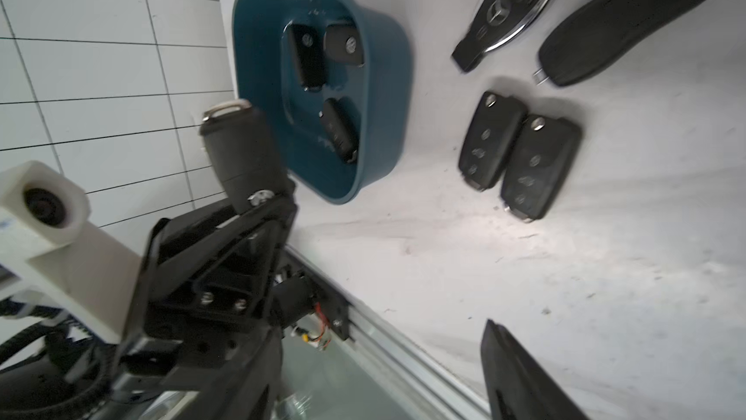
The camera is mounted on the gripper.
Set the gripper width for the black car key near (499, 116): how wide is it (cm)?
3
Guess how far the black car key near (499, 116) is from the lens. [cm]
19
